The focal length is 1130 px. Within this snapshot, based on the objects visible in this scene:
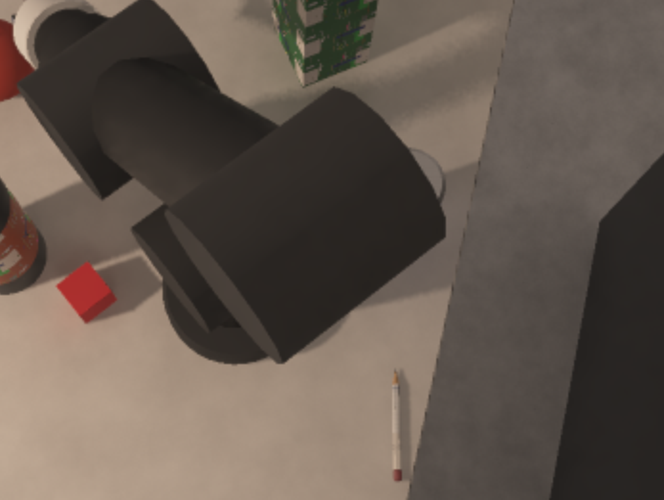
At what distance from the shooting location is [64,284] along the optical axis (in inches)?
40.17

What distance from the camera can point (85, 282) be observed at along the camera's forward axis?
1022 millimetres

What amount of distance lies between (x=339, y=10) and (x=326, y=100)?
424mm

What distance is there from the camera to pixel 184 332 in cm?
101.5

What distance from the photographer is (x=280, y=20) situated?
1089 mm

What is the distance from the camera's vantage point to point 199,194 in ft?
1.872

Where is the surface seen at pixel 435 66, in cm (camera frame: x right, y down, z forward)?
(10.3, -18.3, 113.3)

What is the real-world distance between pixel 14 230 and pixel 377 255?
0.471 m

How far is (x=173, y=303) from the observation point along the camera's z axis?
3.352 feet

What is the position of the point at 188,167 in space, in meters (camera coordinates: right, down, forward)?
(-0.081, -0.046, 0.634)

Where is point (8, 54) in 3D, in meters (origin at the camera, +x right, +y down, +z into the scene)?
(-0.301, -0.182, 1.045)

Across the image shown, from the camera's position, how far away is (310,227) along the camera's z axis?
0.550 meters

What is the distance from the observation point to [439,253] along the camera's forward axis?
3.548 ft

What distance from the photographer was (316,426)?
103.3cm
